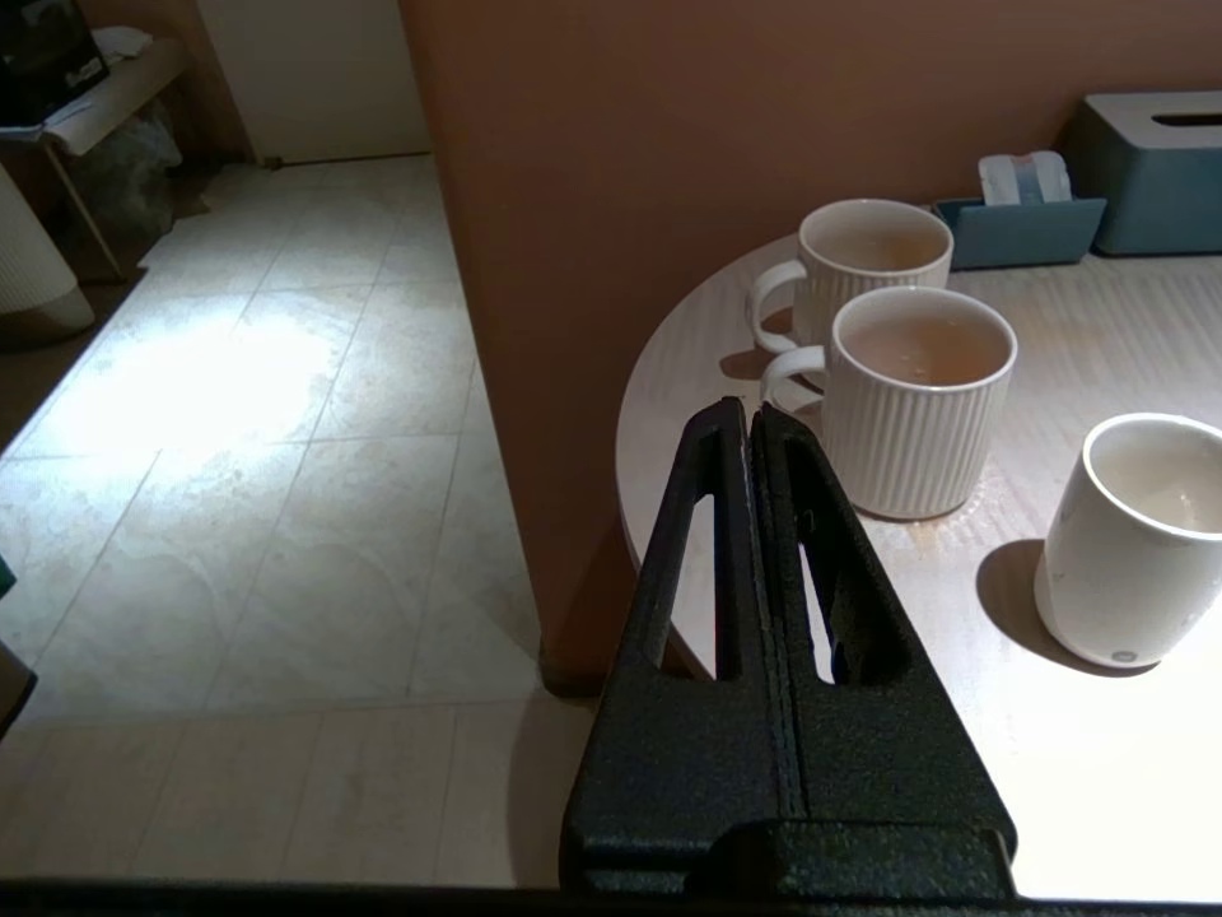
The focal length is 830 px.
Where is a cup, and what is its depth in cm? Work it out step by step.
Pixel: (1115, 555)
Endpoints: (1087, 658), (1203, 425)
Span in the image = sqrt((1203 - 1087)**2 + (658 - 425)**2) = 260 px
Actual span ~ 11.7 cm
Depth = focal length * actual span / span in the image = 830 * 11.7 / 260 = 37.4 cm
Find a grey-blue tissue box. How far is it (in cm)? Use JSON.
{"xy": [1217, 167], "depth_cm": 61.3}
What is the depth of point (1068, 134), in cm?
70.1
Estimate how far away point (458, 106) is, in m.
0.66
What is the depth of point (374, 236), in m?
2.21
